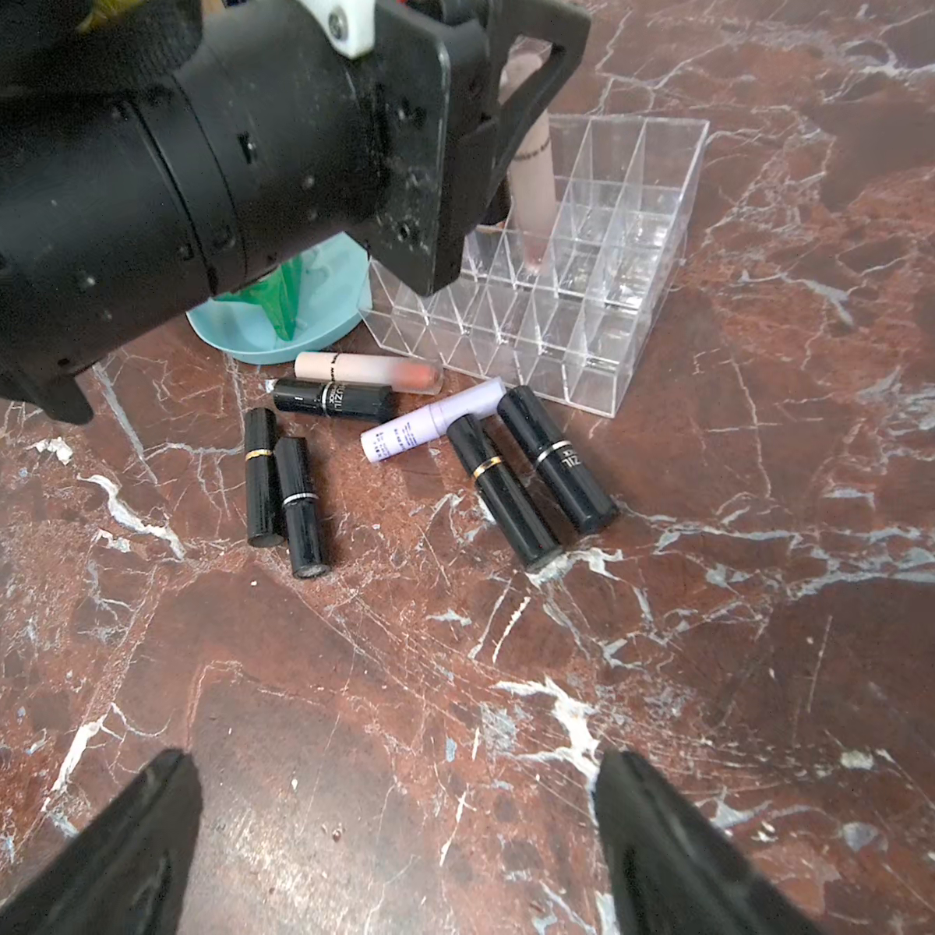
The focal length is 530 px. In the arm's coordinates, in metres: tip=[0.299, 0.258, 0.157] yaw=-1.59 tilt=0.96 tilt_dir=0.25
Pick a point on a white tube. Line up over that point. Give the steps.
White tube: pixel (419, 426)
Going straight down, the gripper lands at: (521, 756)
Error right in the image ≈ -0.038 m
Error up in the image ≈ 0.146 m
Image right, in the arm's axes = (cos(yaw), sin(yaw)) = (cos(-1.59), sin(-1.59)) = (-0.019, -1.000)
Image up, in the arm's axes = (-sin(yaw), cos(yaw)) = (1.000, -0.019)
Move = error right × image right + error up × image up = -0.038 × (-0.019, -1.000) + 0.146 × (1.000, -0.019) = (0.147, 0.035) m
New position = tip + move = (0.299, 0.258) + (0.147, 0.035) = (0.446, 0.293) m
Length of the move = √(0.147² + 0.035²) = 0.151 m
Lined up already (within 0.02 m)? 0.151 ≥ 0.02, so no
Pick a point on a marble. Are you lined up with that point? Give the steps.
Marble: pixel (855, 618)
Going straight down, the gripper lands at: (521, 756)
Error right in the image ≈ 0.130 m
Error up in the image ≈ 0.046 m
Image right, in the arm's axes = (cos(yaw), sin(yaw)) = (cos(-1.59), sin(-1.59)) = (-0.019, -1.000)
Image up, in the arm's axes = (-sin(yaw), cos(yaw)) = (1.000, -0.019)
Move = error right × image right + error up × image up = 0.130 × (-0.019, -1.000) + 0.046 × (1.000, -0.019) = (0.044, -0.131) m
New position = tip + move = (0.299, 0.258) + (0.044, -0.131) = (0.343, 0.127) m
Length of the move = √(0.044² + (-0.131)²) = 0.138 m
Lined up (within 0.02 m)? 0.138 ≥ 0.02, so no
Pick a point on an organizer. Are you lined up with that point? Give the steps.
Organizer: pixel (533, 316)
Going straight down, the gripper lands at: (521, 756)
Error right in the image ≈ 0.027 m
Error up in the image ≈ 0.198 m
Image right, in the arm's axes = (cos(yaw), sin(yaw)) = (cos(-1.59), sin(-1.59)) = (-0.019, -1.000)
Image up, in the arm's axes = (-sin(yaw), cos(yaw)) = (1.000, -0.019)
Move = error right × image right + error up × image up = 0.027 × (-0.019, -1.000) + 0.198 × (1.000, -0.019) = (0.197, -0.031) m
New position = tip + move = (0.299, 0.258) + (0.197, -0.031) = (0.496, 0.227) m
Length of the move = √(0.197² + (-0.031)²) = 0.199 m
Lined up (within 0.02 m)? 0.199 ≥ 0.02, so no
